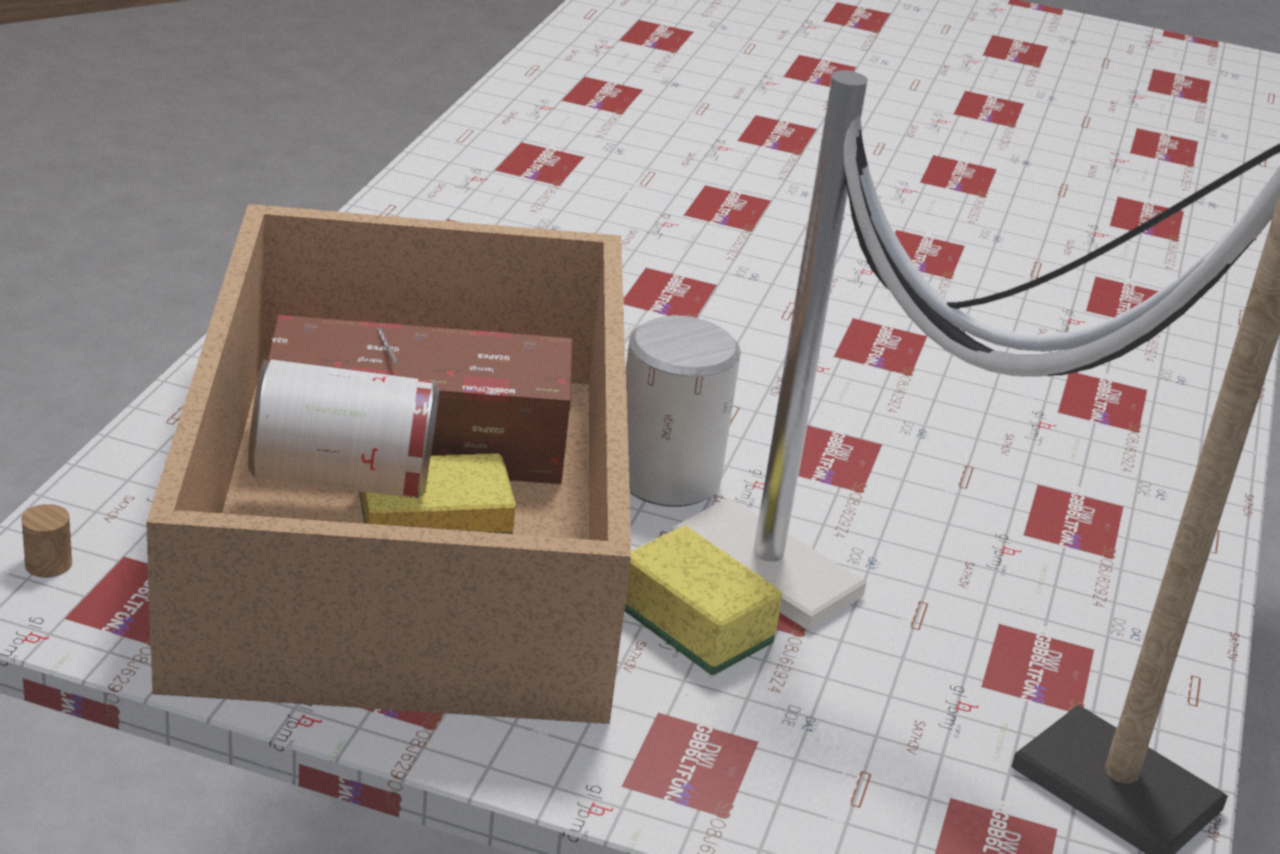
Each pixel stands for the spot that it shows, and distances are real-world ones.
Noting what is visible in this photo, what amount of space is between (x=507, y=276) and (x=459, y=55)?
307.7cm

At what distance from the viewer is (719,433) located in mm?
1319

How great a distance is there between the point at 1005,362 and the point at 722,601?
0.228 m

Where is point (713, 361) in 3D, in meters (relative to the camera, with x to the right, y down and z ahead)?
(0.047, -0.042, 1.290)

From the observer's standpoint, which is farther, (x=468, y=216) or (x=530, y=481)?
(x=468, y=216)

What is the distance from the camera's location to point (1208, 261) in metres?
0.982

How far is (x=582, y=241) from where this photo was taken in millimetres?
1392

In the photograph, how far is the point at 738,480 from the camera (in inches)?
54.14

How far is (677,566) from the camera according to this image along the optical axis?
1215 mm

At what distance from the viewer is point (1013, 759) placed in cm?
114.7

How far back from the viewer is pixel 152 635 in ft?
3.630

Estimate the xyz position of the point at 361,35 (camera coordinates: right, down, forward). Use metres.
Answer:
(-0.616, -0.866, 4.422)

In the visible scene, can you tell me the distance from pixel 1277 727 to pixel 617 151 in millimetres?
1426

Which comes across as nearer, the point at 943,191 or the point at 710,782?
the point at 710,782

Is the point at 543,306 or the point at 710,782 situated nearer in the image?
the point at 710,782

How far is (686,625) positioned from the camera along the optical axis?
119.6 centimetres

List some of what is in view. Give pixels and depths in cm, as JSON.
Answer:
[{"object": "can", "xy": [679, 408], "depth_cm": 129.3}]

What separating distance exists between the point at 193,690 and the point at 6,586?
6.06 inches
